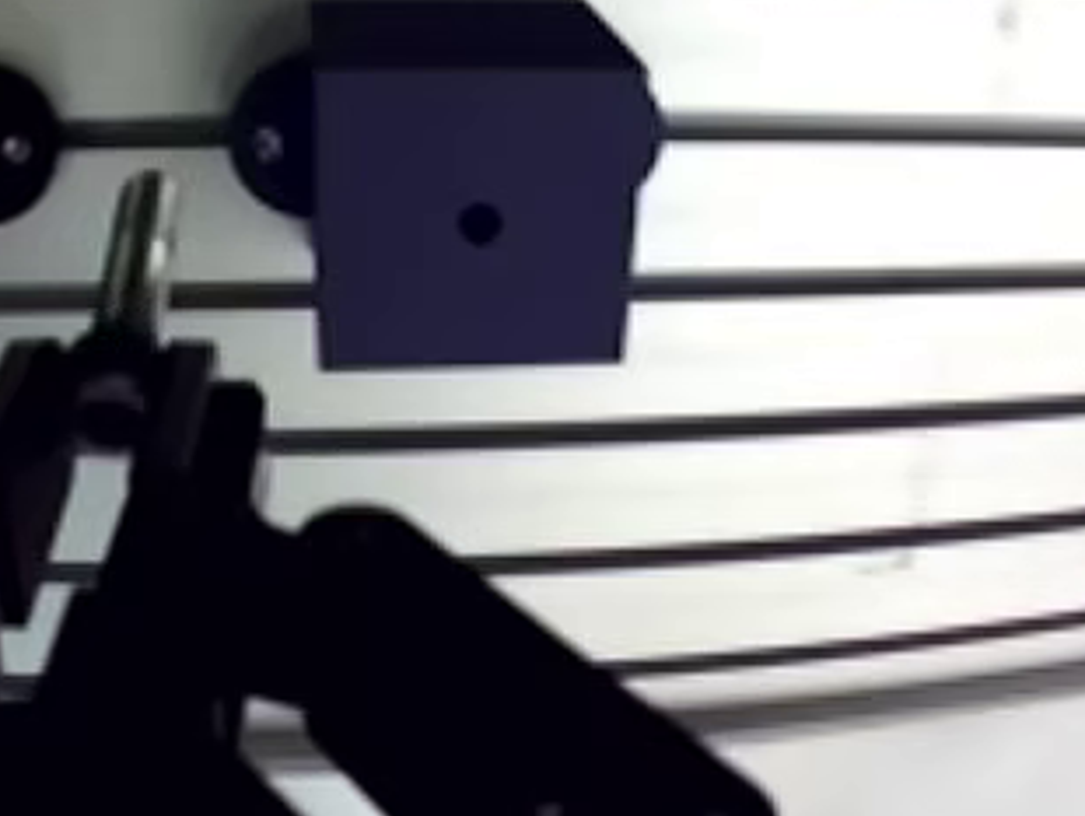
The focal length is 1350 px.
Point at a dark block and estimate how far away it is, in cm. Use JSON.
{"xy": [484, 103], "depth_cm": 29.5}
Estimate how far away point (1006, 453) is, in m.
0.424
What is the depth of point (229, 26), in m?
0.357
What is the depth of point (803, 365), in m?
0.406
